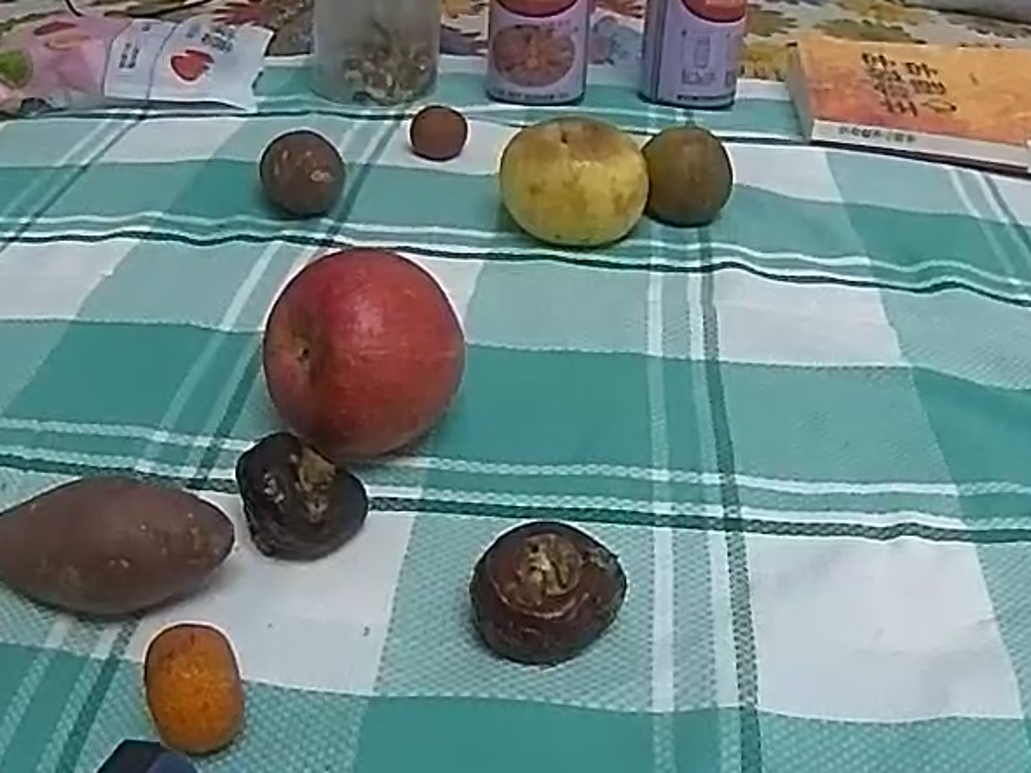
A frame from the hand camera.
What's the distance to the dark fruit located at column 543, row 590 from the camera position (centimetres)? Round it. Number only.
28
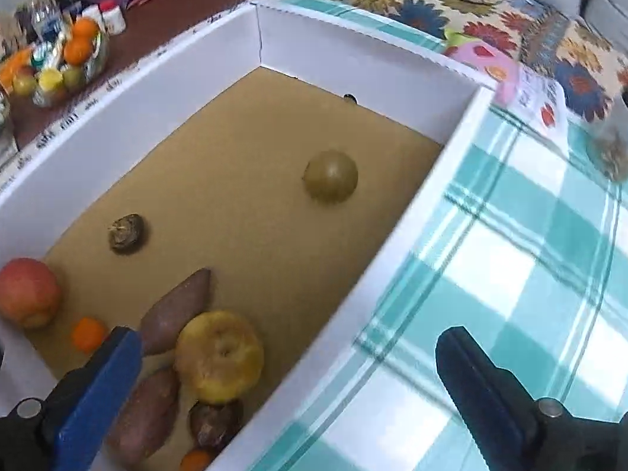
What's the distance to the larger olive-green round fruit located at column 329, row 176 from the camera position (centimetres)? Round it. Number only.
33
